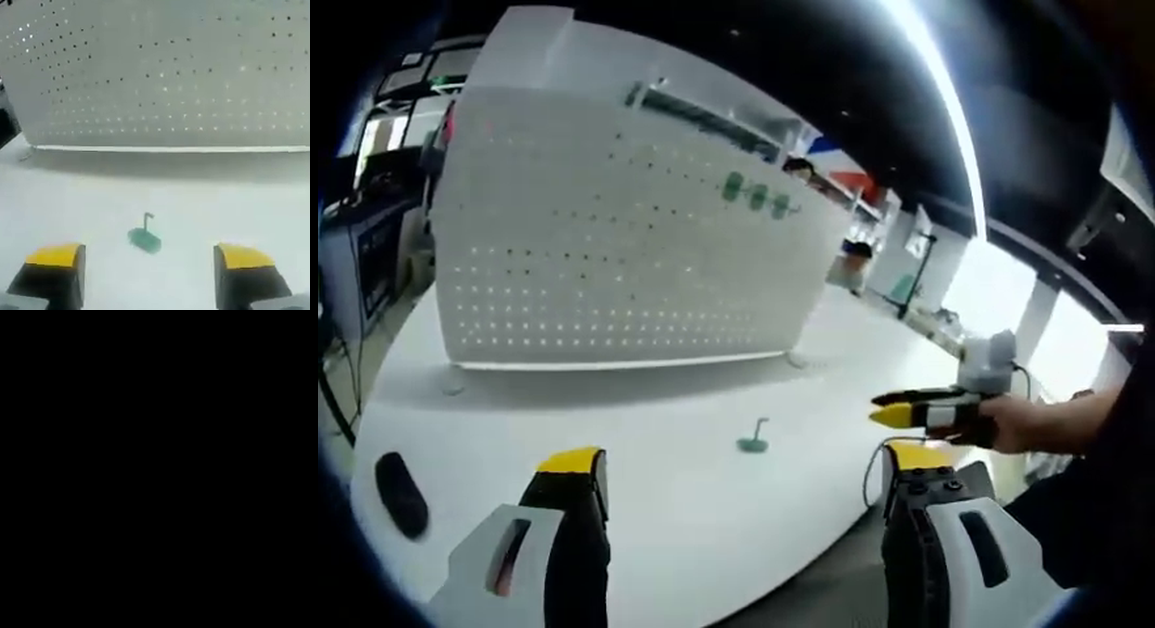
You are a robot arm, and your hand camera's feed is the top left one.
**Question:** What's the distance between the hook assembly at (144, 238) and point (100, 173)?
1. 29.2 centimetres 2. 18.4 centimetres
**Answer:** 2

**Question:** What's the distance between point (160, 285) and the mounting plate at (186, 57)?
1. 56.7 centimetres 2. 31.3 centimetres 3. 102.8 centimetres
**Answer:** 2

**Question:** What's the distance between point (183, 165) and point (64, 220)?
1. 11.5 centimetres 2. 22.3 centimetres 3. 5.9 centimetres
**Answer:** 2

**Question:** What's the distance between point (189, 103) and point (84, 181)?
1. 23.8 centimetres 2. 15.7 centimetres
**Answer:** 1

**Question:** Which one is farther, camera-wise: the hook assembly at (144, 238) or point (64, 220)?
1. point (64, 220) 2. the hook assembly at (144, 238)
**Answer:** 1

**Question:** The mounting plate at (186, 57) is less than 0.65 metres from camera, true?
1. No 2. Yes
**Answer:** 2

